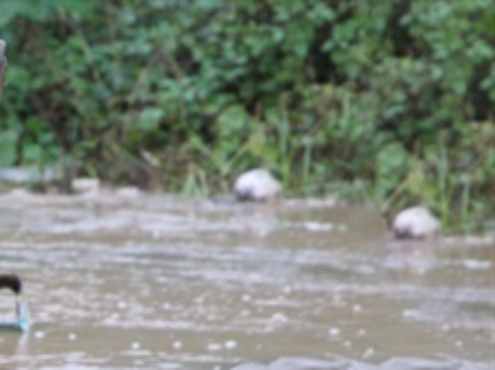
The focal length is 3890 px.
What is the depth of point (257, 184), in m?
29.016
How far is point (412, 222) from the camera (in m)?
24.516
